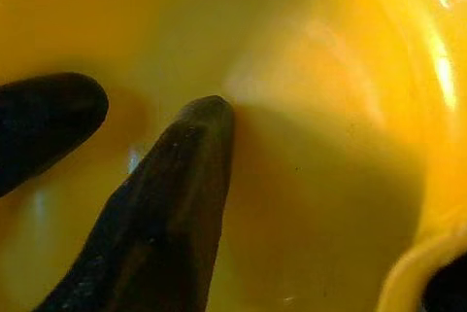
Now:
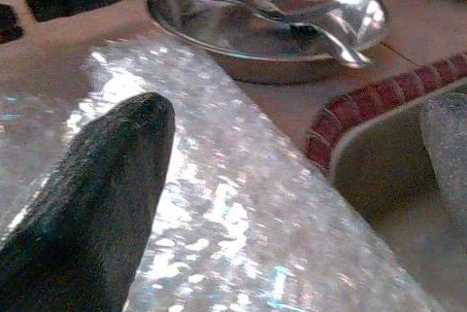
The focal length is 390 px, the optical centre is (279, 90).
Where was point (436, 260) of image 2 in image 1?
out of view
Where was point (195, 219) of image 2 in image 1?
out of view
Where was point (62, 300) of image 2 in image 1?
on the gripper
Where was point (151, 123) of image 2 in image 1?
on the gripper
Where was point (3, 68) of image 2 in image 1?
out of view
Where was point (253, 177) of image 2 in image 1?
out of view
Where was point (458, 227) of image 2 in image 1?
on the gripper
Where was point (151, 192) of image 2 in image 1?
on the gripper
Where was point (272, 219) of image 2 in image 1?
out of view
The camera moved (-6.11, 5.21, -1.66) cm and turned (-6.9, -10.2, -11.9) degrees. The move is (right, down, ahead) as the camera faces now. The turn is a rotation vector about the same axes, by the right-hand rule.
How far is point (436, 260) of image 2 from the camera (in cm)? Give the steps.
Match in image 1: out of view, so can't triangulate
Depth: about 32.0 cm
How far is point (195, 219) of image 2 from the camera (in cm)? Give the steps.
Match in image 1: out of view, so can't triangulate
Depth: about 11.2 cm
